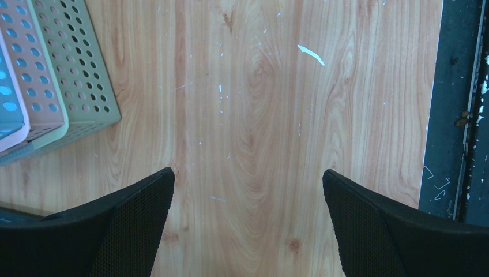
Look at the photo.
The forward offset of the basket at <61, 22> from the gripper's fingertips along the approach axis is 20.2 cm.
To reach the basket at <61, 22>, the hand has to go left.
